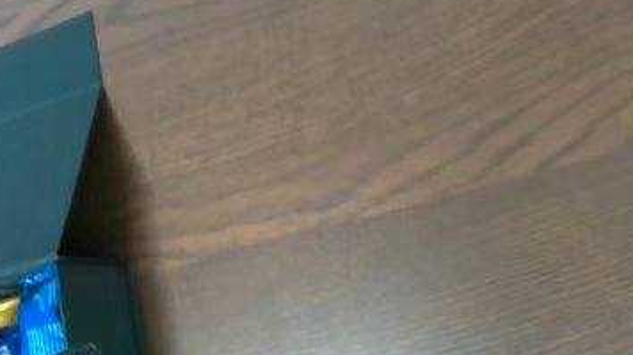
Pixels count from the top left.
> please estimate depth for the spot at pixel x=18, y=345
(in centimeters)
45.6
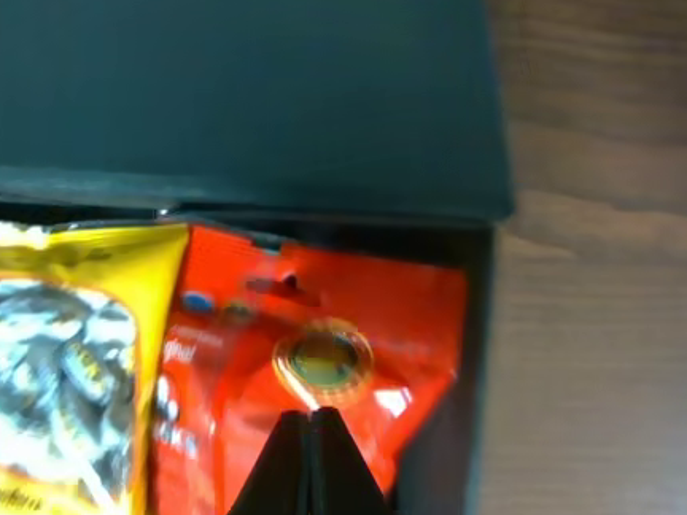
> please estimate depth for the spot at pixel x=633, y=298
(in centimeters)
21.9
